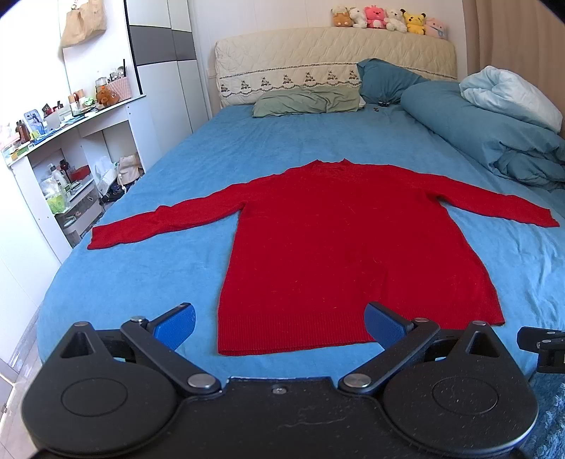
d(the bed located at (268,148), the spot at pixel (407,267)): 0.684 meters.
